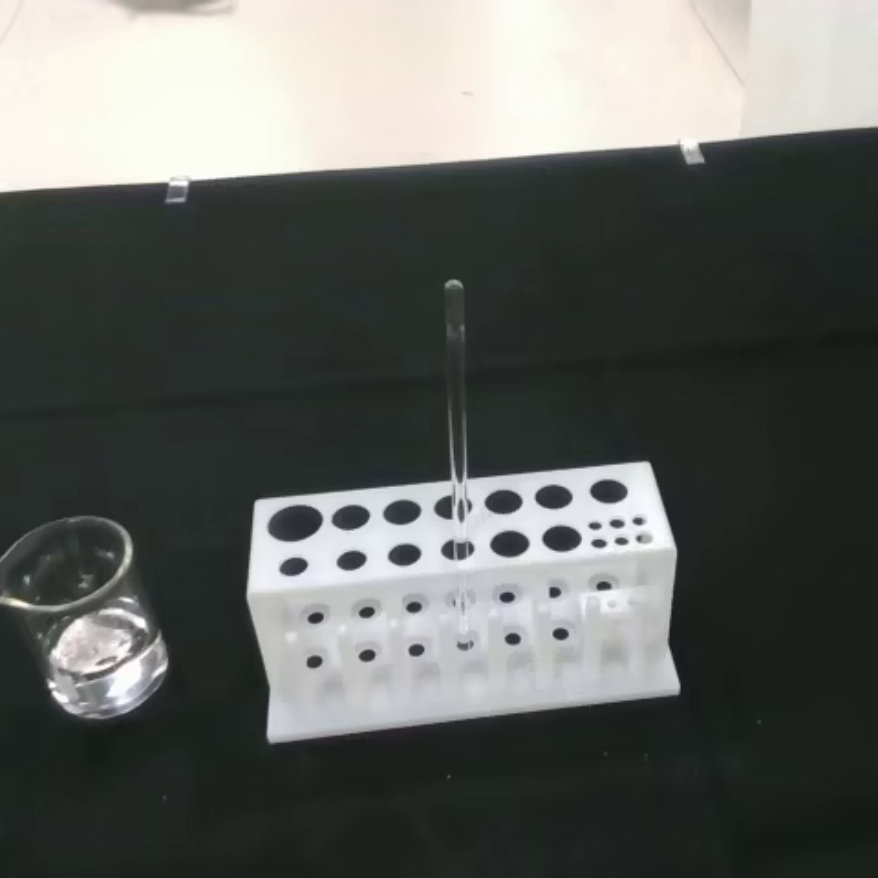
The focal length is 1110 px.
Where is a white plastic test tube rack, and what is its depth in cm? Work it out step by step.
Pixel: (573, 562)
Edges: (254, 622), (674, 572)
Apparent size = √((674 − 254)² + (622 − 572)²) = 423 px
Real size ≈ 22.7 cm
Depth = focal length × real size / apparent size = 1110 × 22.7 / 423 = 59.6 cm
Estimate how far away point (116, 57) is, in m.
3.034
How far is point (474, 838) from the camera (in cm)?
57.2
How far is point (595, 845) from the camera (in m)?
0.568
